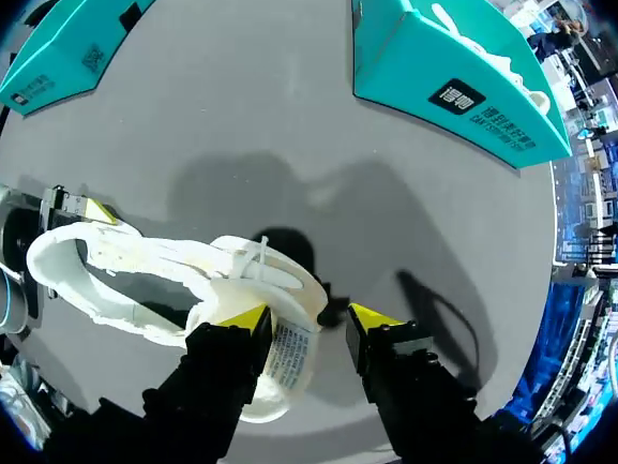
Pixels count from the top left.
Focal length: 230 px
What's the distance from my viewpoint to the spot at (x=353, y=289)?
0.237 m
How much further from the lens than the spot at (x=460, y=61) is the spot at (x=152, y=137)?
0.073 m
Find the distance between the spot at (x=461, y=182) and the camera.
0.263 m
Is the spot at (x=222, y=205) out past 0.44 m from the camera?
No
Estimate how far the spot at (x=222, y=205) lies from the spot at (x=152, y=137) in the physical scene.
0.126 m
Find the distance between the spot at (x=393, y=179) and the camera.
0.245 m
